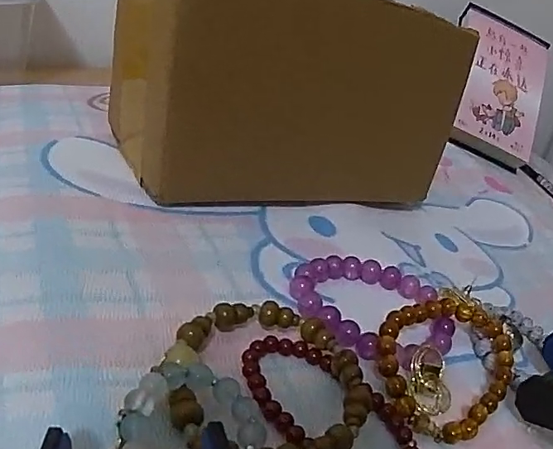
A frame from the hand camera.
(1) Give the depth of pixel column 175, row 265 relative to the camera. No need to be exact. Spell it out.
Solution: Eight inches.
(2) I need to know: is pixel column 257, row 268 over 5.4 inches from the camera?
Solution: Yes.
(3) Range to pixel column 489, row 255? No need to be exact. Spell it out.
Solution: Twelve inches.
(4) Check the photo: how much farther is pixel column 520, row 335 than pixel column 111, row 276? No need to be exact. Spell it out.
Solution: Two inches.
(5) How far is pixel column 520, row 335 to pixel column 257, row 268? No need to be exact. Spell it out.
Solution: Five inches.
